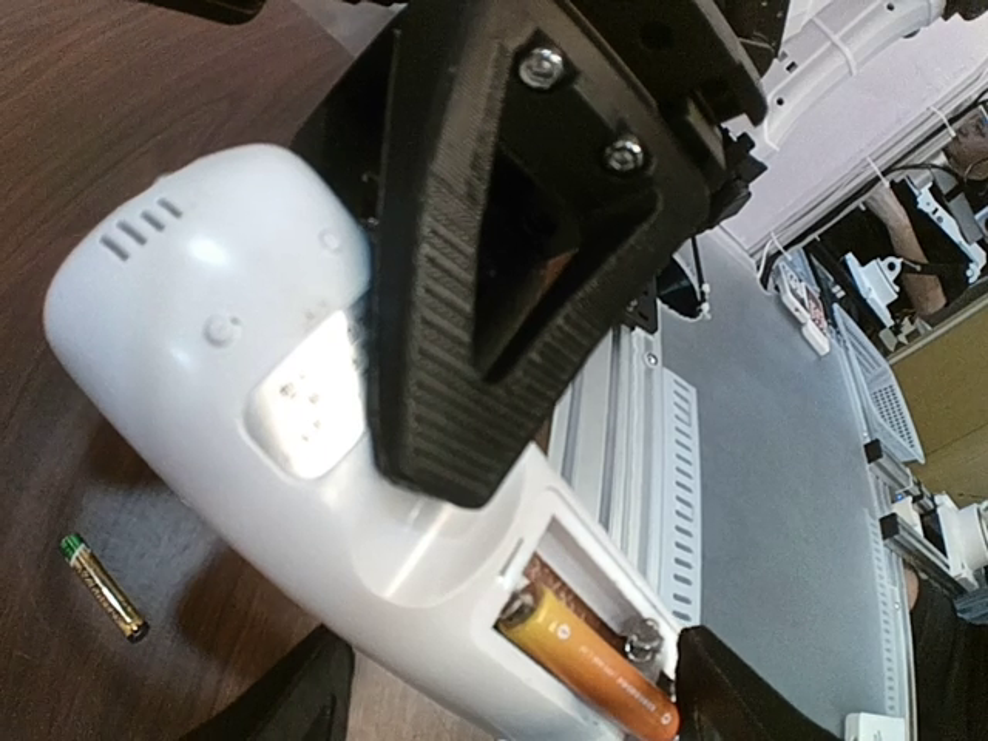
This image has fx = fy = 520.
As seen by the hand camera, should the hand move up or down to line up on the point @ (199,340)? Up.
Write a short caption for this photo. White handheld device with open battery compartment
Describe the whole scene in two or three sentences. A black gripper is up against a white handheld plastic device whose open battery compartment holds one orange battery beside an empty slot. Another battery, gold and black with a green end, lies on the dark brown wood-grain surface below. To the right is a grey surface edged with pale slotted rails, with white equipment and part of a person's arm in the background.
